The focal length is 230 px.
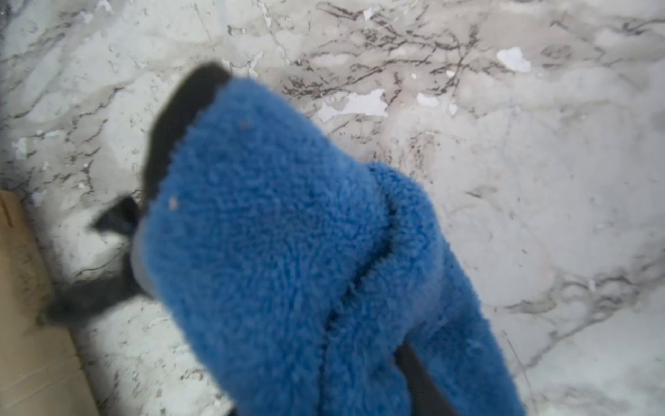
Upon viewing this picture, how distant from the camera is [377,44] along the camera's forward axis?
0.365ft

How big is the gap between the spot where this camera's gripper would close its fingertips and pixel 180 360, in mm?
76

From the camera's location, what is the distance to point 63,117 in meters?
0.115

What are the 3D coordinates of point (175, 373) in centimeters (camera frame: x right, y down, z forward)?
(-7.1, 7.0, 10.4)

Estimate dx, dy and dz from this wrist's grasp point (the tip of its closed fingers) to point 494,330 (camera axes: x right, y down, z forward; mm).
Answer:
(64, -1, 5)

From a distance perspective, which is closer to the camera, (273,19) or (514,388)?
(514,388)

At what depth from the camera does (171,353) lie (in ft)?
0.344

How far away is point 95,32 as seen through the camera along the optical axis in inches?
4.62

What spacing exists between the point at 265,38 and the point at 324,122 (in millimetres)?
50

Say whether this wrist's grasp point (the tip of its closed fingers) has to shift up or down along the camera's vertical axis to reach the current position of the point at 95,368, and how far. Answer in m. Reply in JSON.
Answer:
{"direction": "down", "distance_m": 0.018}

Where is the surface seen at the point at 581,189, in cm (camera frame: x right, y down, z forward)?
(11.0, -0.7, 10.3)

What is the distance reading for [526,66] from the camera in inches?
4.24

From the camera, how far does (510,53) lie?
10.9 centimetres

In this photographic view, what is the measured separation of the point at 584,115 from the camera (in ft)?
0.345

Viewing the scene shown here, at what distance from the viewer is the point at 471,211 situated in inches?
4.10

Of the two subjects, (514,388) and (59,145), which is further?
(59,145)

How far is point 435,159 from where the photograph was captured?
10.7 centimetres

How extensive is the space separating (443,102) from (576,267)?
89 mm

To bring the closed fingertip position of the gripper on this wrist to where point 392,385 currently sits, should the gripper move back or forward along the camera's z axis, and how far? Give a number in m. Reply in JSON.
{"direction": "back", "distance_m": 0.026}

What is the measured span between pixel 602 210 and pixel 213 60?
0.190m

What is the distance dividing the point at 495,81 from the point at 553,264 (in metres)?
0.081

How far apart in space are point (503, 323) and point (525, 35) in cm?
12.4

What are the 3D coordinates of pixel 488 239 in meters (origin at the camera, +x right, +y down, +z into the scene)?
(0.069, 0.014, 0.103)

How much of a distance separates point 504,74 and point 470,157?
41mm
